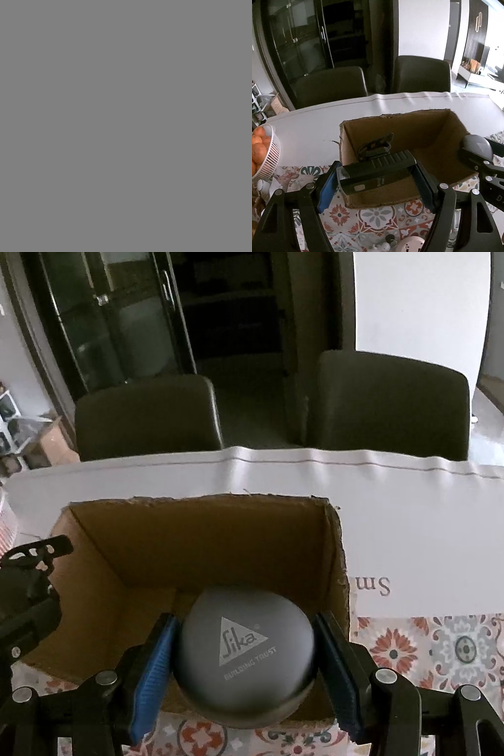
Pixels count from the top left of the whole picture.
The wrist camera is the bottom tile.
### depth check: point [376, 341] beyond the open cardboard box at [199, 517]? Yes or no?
yes

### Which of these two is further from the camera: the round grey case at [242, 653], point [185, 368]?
point [185, 368]

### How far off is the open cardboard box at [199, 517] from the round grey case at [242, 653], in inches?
5

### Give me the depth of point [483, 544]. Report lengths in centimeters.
32

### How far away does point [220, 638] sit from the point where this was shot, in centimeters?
9

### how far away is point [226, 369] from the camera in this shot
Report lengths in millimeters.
1845

